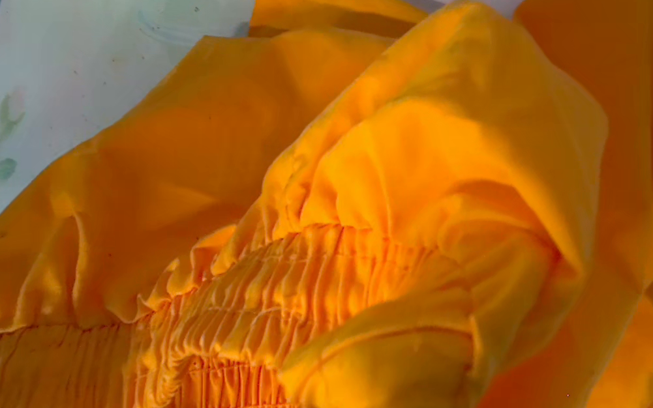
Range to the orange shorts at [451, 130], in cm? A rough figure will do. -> about 10 cm
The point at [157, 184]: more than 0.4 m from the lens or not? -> no
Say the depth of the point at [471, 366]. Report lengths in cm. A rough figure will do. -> about 8 cm
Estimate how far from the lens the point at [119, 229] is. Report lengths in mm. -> about 209 mm
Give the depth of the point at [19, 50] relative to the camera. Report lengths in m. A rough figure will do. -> about 0.60 m
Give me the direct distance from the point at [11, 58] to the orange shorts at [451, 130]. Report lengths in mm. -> about 686 mm
